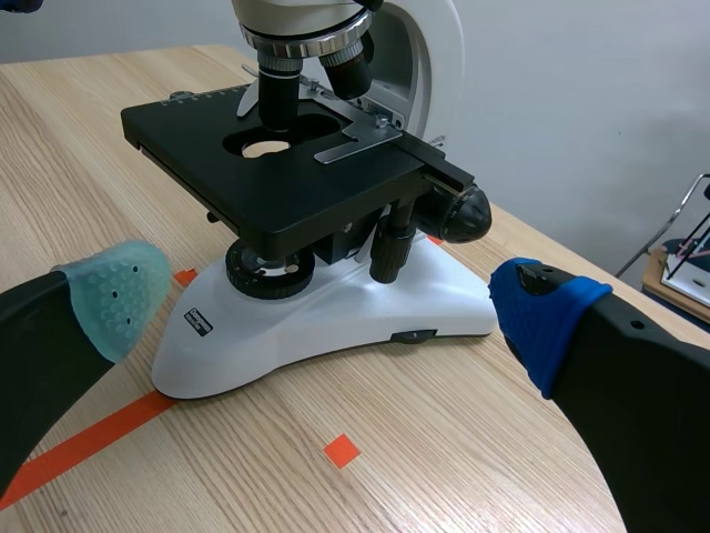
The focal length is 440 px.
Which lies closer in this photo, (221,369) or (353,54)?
(353,54)

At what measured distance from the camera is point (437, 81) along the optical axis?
0.951 ft

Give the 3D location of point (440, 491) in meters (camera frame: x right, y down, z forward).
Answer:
(0.056, 0.162, 0.308)

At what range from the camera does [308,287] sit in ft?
1.088

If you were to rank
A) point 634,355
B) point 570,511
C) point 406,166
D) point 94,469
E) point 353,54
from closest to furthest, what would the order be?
point 634,355 → point 353,54 → point 406,166 → point 94,469 → point 570,511

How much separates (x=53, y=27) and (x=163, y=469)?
1.371 m

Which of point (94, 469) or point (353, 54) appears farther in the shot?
point (94, 469)

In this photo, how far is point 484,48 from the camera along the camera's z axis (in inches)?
48.68

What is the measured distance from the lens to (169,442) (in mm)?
299

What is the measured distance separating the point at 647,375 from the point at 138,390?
339mm

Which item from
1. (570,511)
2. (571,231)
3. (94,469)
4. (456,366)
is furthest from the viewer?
(571,231)

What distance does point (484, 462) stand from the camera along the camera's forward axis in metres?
0.329

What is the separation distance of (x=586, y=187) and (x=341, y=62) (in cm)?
131.2

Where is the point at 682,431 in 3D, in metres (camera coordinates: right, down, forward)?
(0.048, 0.025, 0.065)

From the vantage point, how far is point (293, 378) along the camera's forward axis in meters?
0.355

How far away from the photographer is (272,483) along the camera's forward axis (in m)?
0.292

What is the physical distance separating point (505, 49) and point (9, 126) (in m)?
1.165

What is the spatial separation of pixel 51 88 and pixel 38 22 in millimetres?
787

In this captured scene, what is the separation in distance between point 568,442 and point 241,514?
0.260 meters

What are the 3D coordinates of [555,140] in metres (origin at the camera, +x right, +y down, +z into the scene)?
(0.577, -0.370, 1.289)

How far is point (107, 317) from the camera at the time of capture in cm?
9.3

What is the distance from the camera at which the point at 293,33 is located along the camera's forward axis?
7.90 inches

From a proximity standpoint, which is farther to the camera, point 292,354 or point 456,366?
point 456,366
